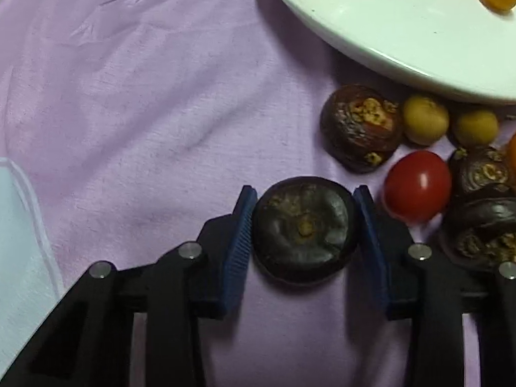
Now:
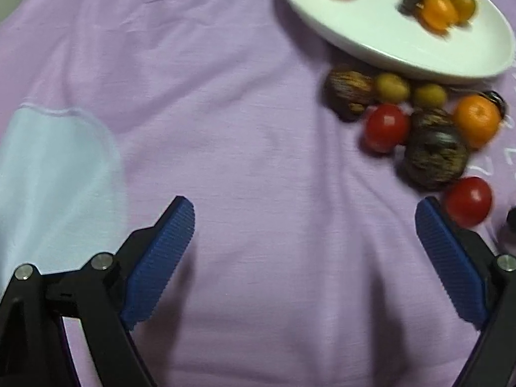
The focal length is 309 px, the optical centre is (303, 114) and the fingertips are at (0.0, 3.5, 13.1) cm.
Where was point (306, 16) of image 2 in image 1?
[301, 12]
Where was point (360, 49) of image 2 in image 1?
[379, 61]
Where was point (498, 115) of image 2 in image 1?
out of view
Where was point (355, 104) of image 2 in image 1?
[372, 153]
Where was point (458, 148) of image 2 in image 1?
out of view
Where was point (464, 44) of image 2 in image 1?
[513, 47]
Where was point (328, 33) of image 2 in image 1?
[332, 37]
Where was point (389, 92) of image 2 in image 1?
[422, 126]
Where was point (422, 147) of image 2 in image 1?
[471, 229]
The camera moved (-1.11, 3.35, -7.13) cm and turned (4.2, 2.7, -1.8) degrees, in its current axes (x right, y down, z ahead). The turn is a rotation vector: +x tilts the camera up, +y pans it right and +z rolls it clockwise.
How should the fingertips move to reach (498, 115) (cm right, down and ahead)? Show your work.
Match in image 1: out of view, so can't triangulate
Depth: about 19.8 cm
Right of the camera: about 14.6 cm
Down from the camera: about 0.1 cm
From the fingertips = (right, down, depth) - fingertips = (14.6, 0.1, 19.8) - (0.0, 3.5, 13.1) = (14.6, -3.4, 6.7) cm
If I closed now, would that point be between the fingertips? no
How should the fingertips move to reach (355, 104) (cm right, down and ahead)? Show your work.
Match in image 1: (372, 153)
Lens distortion: small
Without the rotation = (372, 153) rotated by (-4.2, -2.7, 1.8) degrees = (356, 178)
Shift in y = 178 - 104 = 74 px
Pixels from centre = 178 - 114 = 64 px
Depth = (focal length * move down - pixels from centre * move ahead) / shift = (309 * 3.35 - 64 * (-7.13)) / 74 = (1035.15 - (-456.32)) / 74 = 1491.47 / 74 = 20.2 cm
Right of the camera = (x - centre x) * depth / focal length = (355 - 303) * 20.2 / 309 = 3.4 cm
Down from the camera = (y - centre y) * depth / focal length = (104 - 114) * 20.2 / 309 = -0.7 cm
From the fingertips = (right, down, depth) - fingertips = (3.4, -0.7, 20.2) - (0.0, 3.5, 13.1) = (3.4, -4.2, 7.1) cm
If I closed now, would that point be between the fingertips? no
